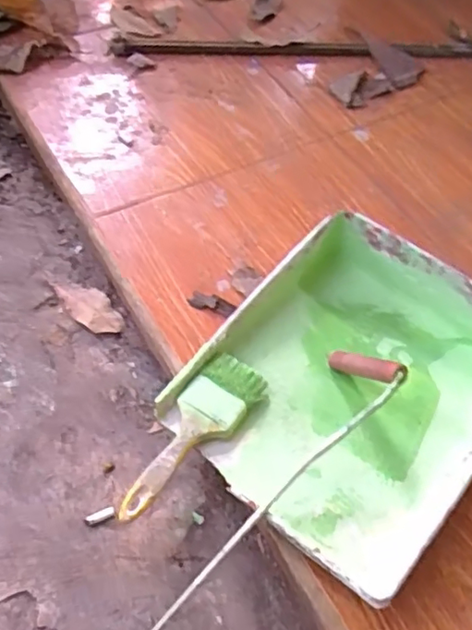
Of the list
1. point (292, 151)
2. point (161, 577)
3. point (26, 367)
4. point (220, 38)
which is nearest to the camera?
point (161, 577)

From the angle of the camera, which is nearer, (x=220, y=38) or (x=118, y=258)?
(x=118, y=258)

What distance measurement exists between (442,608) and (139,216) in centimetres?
57.2

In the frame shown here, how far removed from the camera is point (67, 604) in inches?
21.80

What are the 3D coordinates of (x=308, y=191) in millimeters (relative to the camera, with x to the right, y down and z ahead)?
(103, -176, 884)

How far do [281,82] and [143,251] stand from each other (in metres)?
0.441

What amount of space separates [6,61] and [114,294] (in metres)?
0.497

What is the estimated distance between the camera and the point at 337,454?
0.612m

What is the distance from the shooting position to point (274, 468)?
1.962 feet

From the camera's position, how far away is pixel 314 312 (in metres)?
0.732

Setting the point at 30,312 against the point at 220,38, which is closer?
the point at 30,312

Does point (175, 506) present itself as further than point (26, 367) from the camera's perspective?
No

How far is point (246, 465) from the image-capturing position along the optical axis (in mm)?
596

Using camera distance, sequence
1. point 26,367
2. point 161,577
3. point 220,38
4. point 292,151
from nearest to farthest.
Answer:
point 161,577
point 26,367
point 292,151
point 220,38

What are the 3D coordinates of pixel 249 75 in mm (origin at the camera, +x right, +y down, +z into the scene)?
(21, -398, 1024)

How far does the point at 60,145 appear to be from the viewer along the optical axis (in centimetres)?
88.4

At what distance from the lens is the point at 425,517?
0.566m

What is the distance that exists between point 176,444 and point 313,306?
258mm

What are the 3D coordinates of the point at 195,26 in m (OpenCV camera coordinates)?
(-0.074, -0.513, 1.092)

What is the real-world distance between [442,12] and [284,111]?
41.9 cm

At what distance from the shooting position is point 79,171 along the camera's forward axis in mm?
849

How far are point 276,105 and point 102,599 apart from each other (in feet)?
2.517

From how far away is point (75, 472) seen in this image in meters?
0.628
